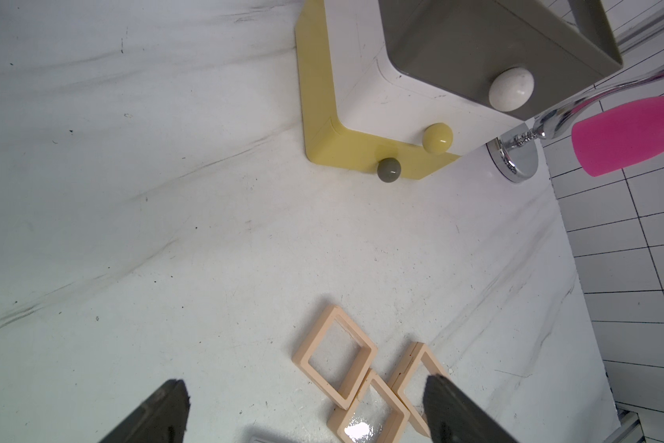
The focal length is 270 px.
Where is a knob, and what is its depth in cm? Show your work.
Location: (512, 86)
Opposite edges: (498, 76), (524, 103)
Span in pixels = √((524 - 498)² + (103 - 76)²) = 37 px
Actual span ≈ 3.0 cm
Distance = focal length × actual span / span in pixels = 270 × 3.0 / 37 = 21.9 cm
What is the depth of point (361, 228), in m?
0.34
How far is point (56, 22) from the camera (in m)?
0.23
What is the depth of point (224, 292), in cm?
25.0
